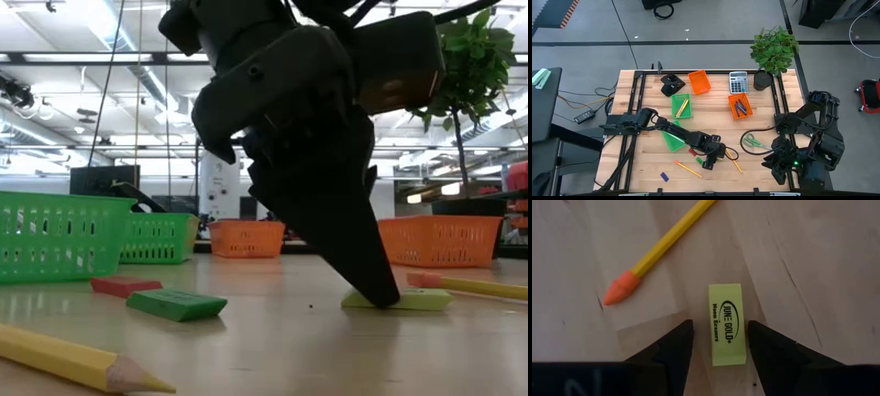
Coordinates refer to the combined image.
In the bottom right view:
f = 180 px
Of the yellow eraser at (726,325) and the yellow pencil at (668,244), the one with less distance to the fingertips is the yellow eraser.
